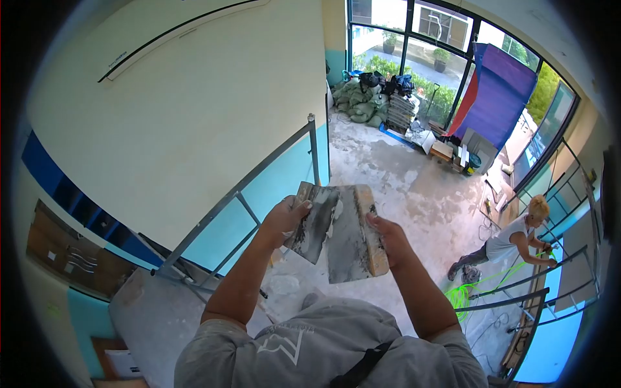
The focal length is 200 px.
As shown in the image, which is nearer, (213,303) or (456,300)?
(213,303)

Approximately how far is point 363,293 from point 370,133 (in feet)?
8.05

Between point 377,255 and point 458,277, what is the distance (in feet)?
7.67

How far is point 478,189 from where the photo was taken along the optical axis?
2.28 m

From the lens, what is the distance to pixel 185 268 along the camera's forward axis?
75.71 inches

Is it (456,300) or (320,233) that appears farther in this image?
(456,300)

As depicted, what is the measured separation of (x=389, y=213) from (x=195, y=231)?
2.15 metres

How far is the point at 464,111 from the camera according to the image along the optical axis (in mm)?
2336

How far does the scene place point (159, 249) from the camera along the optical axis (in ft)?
3.34

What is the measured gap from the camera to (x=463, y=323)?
1.51m

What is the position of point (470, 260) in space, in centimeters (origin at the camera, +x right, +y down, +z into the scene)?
(159.2, 66.1, 148.2)

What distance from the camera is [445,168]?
2485mm

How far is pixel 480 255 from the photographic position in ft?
4.57

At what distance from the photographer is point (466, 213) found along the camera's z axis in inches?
85.94

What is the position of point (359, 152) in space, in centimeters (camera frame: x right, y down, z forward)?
(67.5, -65.3, 288.2)

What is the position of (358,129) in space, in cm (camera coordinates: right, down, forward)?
(72.9, -108.8, 309.3)

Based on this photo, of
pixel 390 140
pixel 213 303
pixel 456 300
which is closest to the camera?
pixel 213 303

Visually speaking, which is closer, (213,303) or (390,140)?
(213,303)

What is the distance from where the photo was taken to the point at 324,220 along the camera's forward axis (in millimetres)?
370

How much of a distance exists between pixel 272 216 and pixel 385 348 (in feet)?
1.06

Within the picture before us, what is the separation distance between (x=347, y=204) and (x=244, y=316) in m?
0.34

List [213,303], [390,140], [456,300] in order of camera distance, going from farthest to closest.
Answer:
[390,140]
[456,300]
[213,303]

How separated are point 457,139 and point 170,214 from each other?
4.62m
